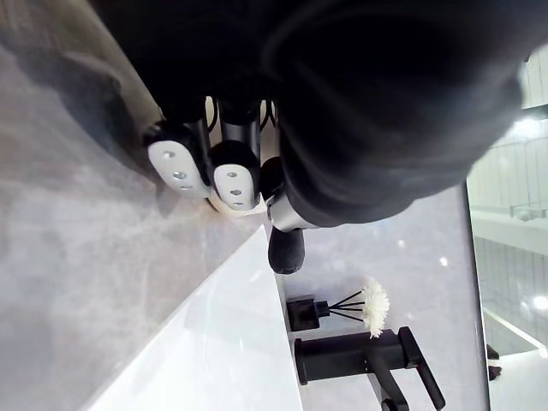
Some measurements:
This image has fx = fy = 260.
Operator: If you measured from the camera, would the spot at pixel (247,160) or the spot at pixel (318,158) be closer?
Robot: spot at pixel (318,158)
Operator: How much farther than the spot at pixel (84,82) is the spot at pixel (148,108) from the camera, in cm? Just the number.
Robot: 3.2
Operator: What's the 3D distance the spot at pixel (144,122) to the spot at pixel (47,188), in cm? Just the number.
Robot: 5.1
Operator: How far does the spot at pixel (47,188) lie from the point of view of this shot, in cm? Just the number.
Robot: 6.2
